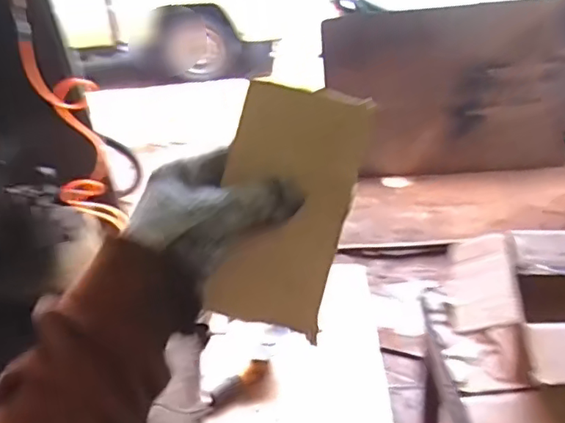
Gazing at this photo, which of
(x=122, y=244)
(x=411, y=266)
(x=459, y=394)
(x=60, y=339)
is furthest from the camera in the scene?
(x=411, y=266)

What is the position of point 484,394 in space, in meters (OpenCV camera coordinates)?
(0.285, 0.258, 0.796)

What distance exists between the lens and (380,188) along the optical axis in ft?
8.240

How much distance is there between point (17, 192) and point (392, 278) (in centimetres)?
116.8

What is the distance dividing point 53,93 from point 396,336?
1184 millimetres

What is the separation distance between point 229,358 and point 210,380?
0.079 metres

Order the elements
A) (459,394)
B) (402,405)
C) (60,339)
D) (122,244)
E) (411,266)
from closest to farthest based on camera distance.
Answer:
(60,339) → (122,244) → (459,394) → (402,405) → (411,266)

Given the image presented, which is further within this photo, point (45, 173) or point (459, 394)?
point (45, 173)

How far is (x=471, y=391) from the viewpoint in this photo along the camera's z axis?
0.804 metres

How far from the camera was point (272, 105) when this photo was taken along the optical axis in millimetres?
376

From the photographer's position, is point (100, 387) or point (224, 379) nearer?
point (100, 387)

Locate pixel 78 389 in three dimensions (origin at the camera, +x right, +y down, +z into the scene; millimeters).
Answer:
(-103, 90, 288)

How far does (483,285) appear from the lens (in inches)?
30.15

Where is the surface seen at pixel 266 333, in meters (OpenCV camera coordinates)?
(-0.046, 0.359, 1.674)

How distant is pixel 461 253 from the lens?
0.823 meters

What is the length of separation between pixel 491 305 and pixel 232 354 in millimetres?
1035

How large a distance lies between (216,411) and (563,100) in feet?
5.892

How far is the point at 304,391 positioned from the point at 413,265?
545mm

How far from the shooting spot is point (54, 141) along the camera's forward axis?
165.7 cm

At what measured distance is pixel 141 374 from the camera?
1.036 ft

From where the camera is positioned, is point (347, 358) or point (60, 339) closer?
point (60, 339)

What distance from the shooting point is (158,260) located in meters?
0.323

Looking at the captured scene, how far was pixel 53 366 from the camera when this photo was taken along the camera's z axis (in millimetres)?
287
